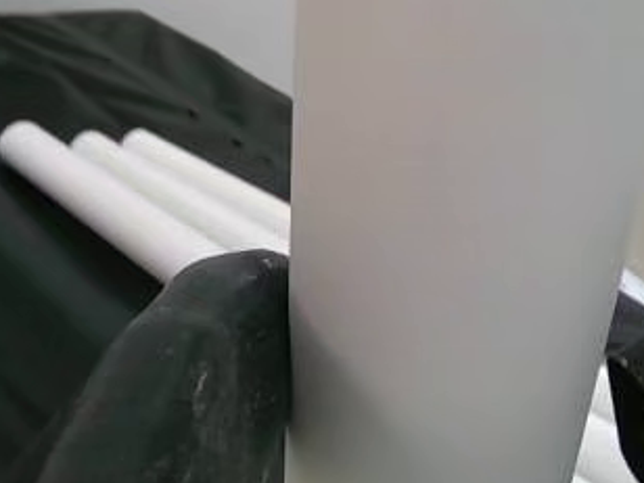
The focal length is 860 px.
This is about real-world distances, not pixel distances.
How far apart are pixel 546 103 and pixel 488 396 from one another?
3.0cm

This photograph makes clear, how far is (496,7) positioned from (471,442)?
4.3 centimetres

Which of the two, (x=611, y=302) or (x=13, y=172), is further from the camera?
(x=13, y=172)

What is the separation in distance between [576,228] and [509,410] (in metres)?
0.020

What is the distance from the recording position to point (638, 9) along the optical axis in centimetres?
7.0

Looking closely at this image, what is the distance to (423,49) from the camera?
72mm

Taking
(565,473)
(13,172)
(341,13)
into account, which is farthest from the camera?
(13,172)

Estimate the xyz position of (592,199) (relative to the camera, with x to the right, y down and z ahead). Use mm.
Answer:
(25, -4, 79)

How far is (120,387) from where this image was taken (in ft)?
0.219

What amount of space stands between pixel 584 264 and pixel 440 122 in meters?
0.021

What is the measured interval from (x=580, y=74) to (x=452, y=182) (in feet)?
0.048

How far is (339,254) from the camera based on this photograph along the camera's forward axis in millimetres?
83

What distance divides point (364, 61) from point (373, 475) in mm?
42

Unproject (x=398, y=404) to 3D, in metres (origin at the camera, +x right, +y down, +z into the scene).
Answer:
(0.008, 0.016, 0.085)

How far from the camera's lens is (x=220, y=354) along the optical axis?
7.7cm

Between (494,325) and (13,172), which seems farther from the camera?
(13,172)

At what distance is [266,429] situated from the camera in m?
0.086

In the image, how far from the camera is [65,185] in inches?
19.91

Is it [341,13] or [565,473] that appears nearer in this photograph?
[341,13]

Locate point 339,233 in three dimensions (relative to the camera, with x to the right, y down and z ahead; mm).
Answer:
(2, -1, 82)

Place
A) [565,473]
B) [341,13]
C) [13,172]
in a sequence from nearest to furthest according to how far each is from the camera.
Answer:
[341,13]
[565,473]
[13,172]

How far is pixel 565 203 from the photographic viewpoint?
7.7 centimetres

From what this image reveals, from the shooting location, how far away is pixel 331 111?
7.9 centimetres
